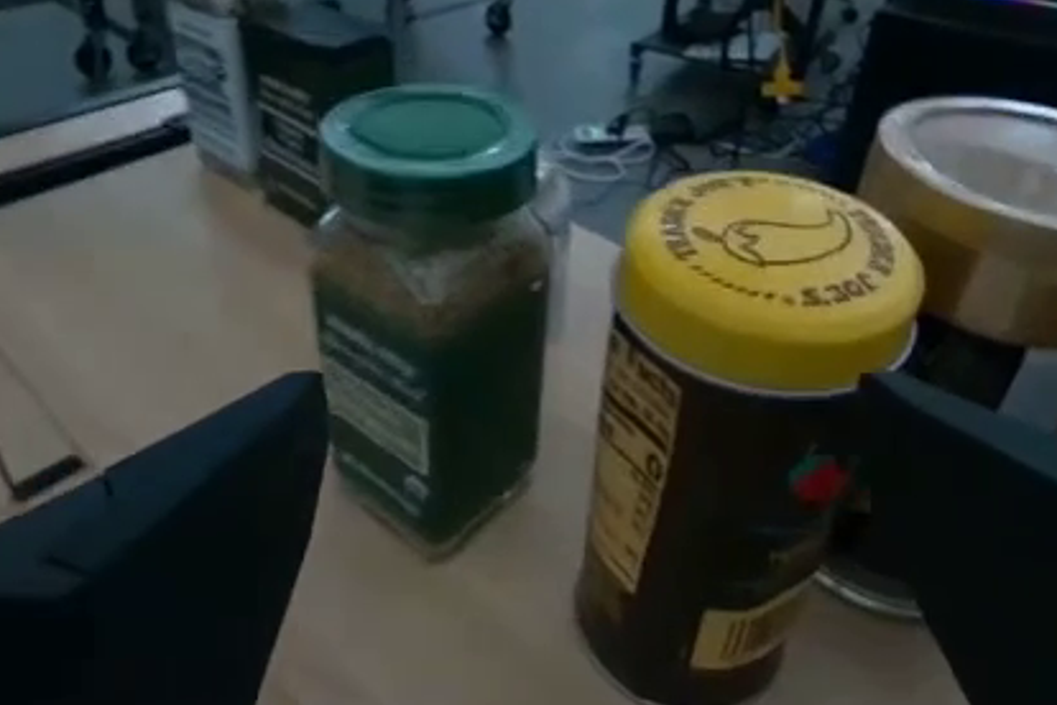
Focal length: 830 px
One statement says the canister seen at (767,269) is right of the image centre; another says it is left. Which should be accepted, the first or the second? The first
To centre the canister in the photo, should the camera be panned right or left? Right
